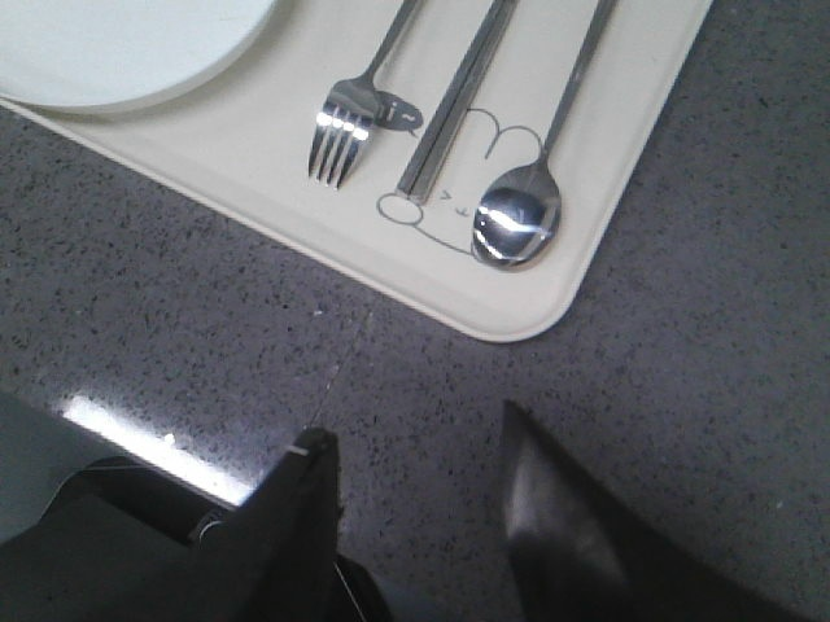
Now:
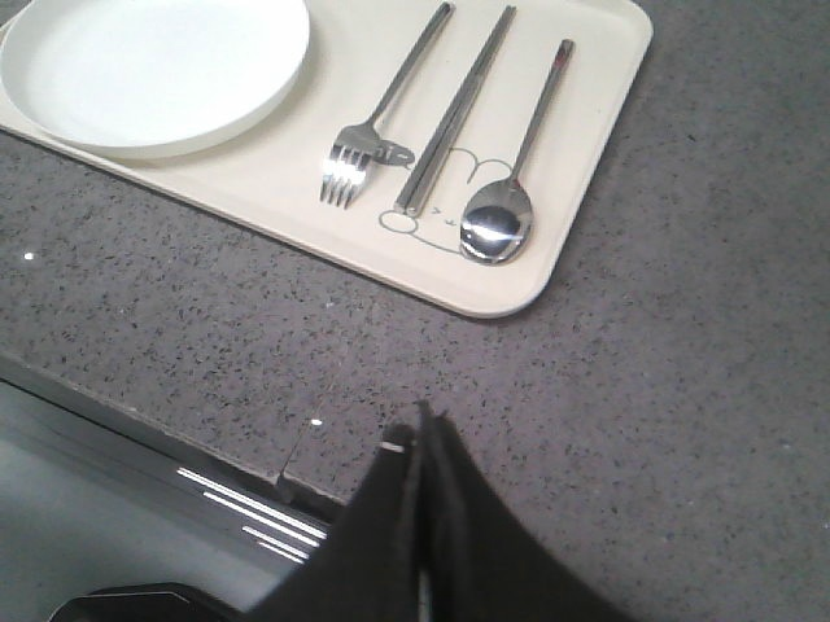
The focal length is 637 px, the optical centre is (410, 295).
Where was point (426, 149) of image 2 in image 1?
[436, 113]
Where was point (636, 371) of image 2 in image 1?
[661, 409]
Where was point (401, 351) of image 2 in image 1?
[398, 375]
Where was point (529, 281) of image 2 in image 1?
[550, 297]
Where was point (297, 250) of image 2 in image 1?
[279, 243]
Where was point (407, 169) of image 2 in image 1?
[414, 135]
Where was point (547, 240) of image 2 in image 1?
[577, 242]
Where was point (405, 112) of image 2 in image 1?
[414, 51]
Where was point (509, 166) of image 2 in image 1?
[537, 138]
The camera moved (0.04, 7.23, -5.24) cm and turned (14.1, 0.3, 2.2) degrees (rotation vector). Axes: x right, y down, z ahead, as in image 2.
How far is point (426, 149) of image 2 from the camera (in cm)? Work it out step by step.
Same point in image 1: (436, 113)
Lens distortion: small
Corrected for the turn = (436, 113) rotated by (-14.1, -0.3, -2.2) degrees = (428, 274)
Parallax in y = 274 − 149 = 125 px
Pixels from centre = 274 − 295 = -21 px
Depth = (focal length × move down − pixels from centre × move ahead) / parallax = (637 × 7.23 − (-21) × (-5.24)) / 125 = (4605.51 − 110.04) / 125 = 4495.47 / 125 = 36.0 cm
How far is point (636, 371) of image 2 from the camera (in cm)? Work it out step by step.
Same point in image 1: (661, 409)
Lens distortion: small
Corrected for the turn = (661, 409) rotated by (-14.1, -0.3, -2.2) degrees = (684, 571)
Parallax in y = 571 − 371 = 200 px
Pixels from centre = 571 − 295 = 276 px
Depth = (focal length × move down − pixels from centre × move ahead) / parallax = (637 × 7.23 − 276 × (-5.24)) / 200 = (4605.51 − (-1446.24)) / 200 = 6051.75 / 200 = 30.3 cm
